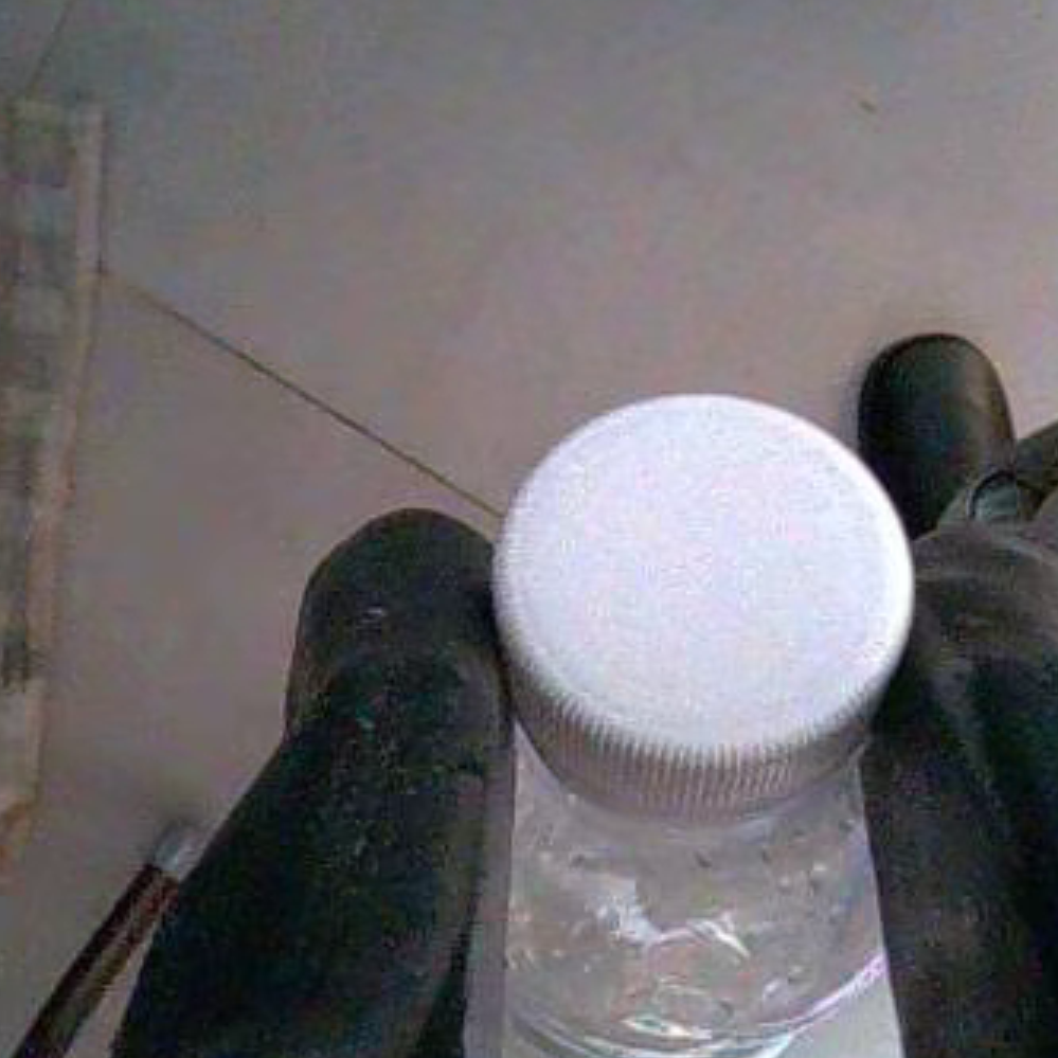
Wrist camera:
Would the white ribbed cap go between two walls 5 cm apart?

yes

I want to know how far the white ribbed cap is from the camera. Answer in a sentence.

It's 8.4 cm away.

